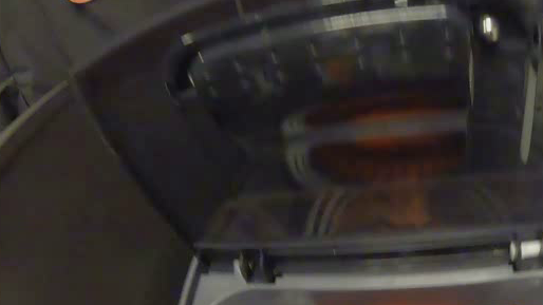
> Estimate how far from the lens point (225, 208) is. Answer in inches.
11.8 in
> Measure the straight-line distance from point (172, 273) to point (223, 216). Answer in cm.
10.3 cm
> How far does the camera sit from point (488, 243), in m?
0.227 m
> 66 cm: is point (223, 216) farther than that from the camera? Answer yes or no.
No
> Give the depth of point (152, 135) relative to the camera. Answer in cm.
28.0 cm
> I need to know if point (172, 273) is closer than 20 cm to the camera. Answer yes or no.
No
